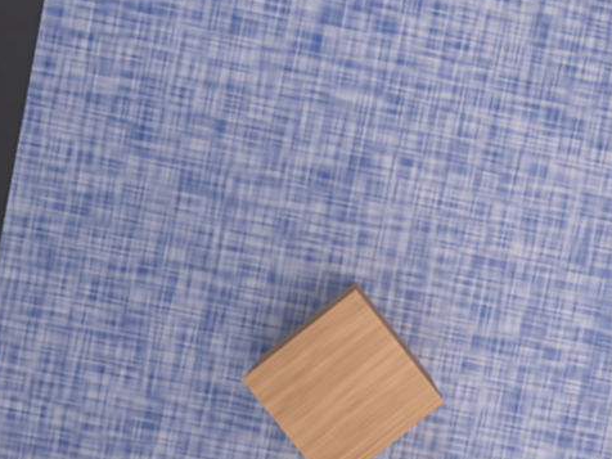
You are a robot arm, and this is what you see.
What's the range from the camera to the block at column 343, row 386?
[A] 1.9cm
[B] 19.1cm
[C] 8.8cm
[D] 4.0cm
[B] 19.1cm
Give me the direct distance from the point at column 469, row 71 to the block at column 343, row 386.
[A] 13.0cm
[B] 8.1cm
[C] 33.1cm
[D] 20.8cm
[A] 13.0cm
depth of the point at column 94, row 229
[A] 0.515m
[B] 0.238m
[B] 0.238m
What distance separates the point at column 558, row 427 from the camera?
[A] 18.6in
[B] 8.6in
[B] 8.6in
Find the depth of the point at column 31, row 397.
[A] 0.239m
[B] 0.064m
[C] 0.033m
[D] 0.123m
[A] 0.239m
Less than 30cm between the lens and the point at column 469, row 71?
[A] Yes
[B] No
[A] Yes
